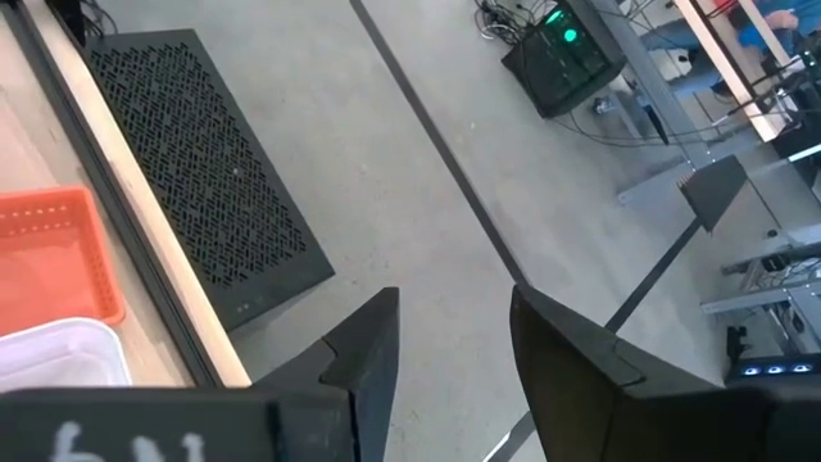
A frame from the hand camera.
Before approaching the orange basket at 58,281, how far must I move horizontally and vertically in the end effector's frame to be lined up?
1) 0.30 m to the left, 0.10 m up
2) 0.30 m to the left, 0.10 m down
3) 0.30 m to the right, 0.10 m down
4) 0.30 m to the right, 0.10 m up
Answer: 2) 0.30 m to the left, 0.10 m down
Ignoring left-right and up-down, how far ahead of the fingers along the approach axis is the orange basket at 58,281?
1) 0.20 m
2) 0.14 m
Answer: 1) 0.20 m
